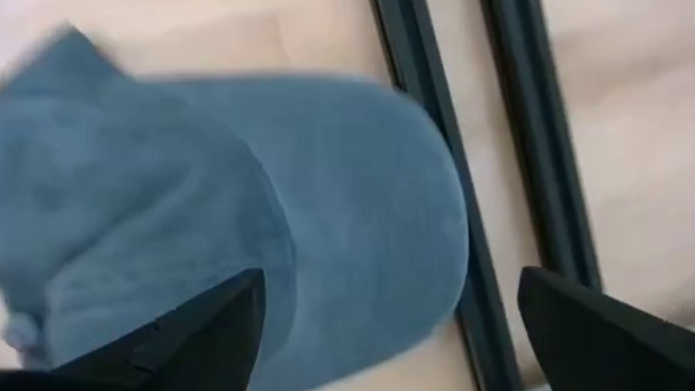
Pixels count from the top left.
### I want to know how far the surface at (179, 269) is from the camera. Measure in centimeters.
It's roughly 16.9 cm from the lens.

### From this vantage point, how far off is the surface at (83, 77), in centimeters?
19.1 cm, roughly.

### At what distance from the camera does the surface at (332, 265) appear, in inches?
It's 7.1 in away.

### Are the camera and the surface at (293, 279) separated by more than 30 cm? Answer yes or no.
no

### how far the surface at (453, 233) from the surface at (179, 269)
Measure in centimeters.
Close to 12.3 cm.

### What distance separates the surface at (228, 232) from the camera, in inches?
It's 6.7 in away.

